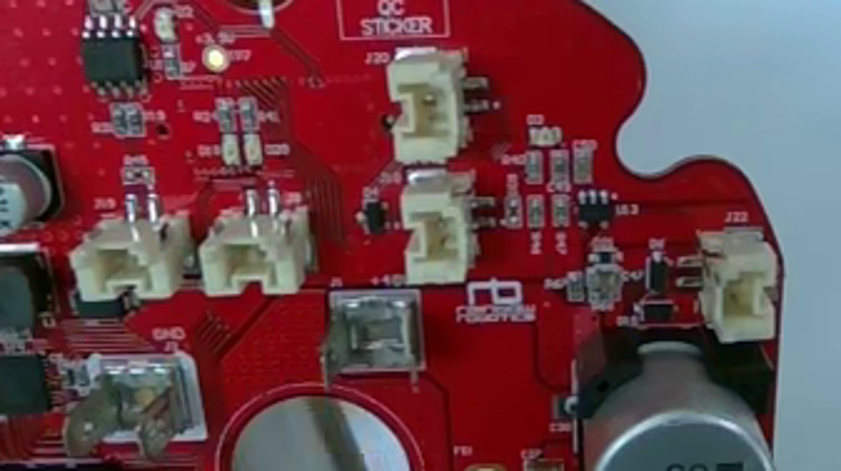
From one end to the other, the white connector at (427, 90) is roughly 1.1 cm.
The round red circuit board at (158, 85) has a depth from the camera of 9.7 cm.
